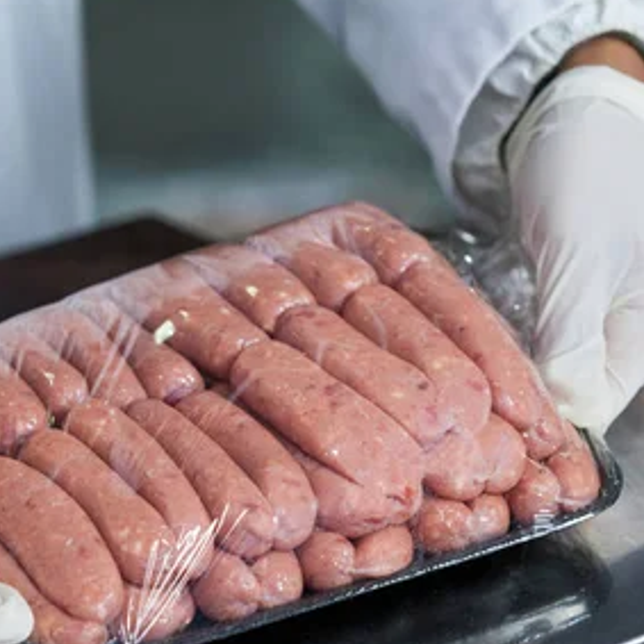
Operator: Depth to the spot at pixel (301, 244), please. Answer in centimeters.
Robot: 103.0cm
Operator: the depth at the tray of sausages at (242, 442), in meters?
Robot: 0.922m
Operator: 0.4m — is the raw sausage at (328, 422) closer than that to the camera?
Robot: nope
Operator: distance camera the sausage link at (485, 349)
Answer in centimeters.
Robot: 96.8cm
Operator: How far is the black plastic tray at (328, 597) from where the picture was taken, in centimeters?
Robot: 90.5cm
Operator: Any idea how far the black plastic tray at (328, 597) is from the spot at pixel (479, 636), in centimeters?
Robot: 6.1cm
